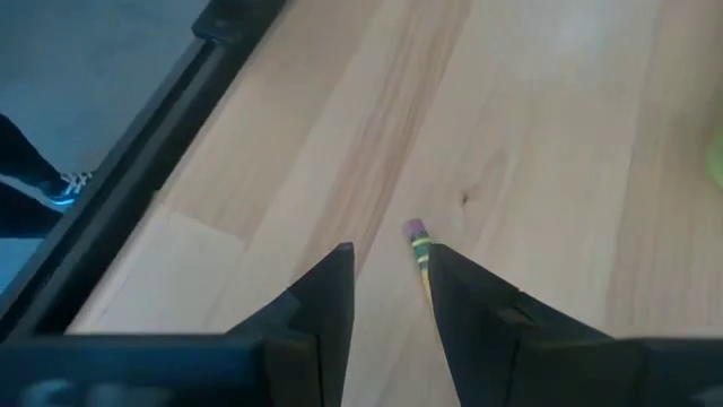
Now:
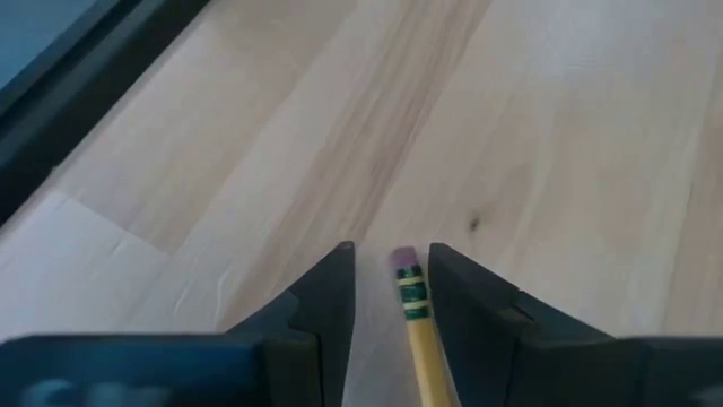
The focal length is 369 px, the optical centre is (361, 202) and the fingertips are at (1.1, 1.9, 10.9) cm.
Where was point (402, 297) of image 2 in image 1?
[416, 255]
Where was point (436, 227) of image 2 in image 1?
[436, 204]
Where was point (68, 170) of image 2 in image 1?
[169, 191]
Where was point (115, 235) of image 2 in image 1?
[208, 235]
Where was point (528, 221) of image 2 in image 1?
[505, 195]
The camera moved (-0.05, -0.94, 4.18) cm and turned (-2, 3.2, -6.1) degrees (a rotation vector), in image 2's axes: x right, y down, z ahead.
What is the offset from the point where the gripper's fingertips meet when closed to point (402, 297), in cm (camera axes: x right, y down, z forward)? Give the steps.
Same point in image 1: (416, 255)
Lens distortion: small
With the camera's turn undone = (416, 255) rotated by (2, -3.2, 6.1) degrees = (390, 246)
Disparity in y = 246 − 297 = -51 px
Pixels from centre = 246 − 202 = 44 px
Depth = (focal length × move down − pixels from centre × move ahead) / disparity = (369 × (-0.94) − 44 × 4.18) / (-51) = (-346.86 − 183.92) / (-51) = -530.78 / (-51) = 10.4 cm
Right of the camera = (x − centre x) × depth / focal length = (402 − 361) × 10.4 / 369 = 1.2 cm
Down from the camera = (y − centre y) × depth / focal length = (297 − 202) × 10.4 / 369 = 2.7 cm
From the fingertips = (right, down, depth) − fingertips = (1.2, 2.7, 10.4) − (1.1, 1.9, 10.9) = (0.1, 0.8, -0.5) cm
Between the fingers? yes
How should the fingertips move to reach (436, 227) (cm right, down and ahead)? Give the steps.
Same point in image 1: (436, 204)
Lens distortion: small
With the camera's turn undone = (436, 204) rotated by (2, -3.2, 6.1) degrees = (415, 198)
Disparity in y = 198 − 227 = -29 px
Pixels from centre = 198 − 202 = -4 px
Depth = (focal length × move down − pixels from centre × move ahead) / disparity = (369 × (-0.94) − (-4) × 4.18) / (-29) = (-346.86 − (-16.72)) / (-29) = -330.14 / (-29) = 11.4 cm
Right of the camera = (x − centre x) × depth / focal length = (436 − 361) × 11.4 / 369 = 2.3 cm
Down from the camera = (y − centre y) × depth / focal length = (227 − 202) × 11.4 / 369 = 0.8 cm
From the fingertips = (right, down, depth) − fingertips = (2.3, 0.8, 11.4) − (1.1, 1.9, 10.9) = (1.2, -1.1, 0.5) cm
Between the fingers? maybe
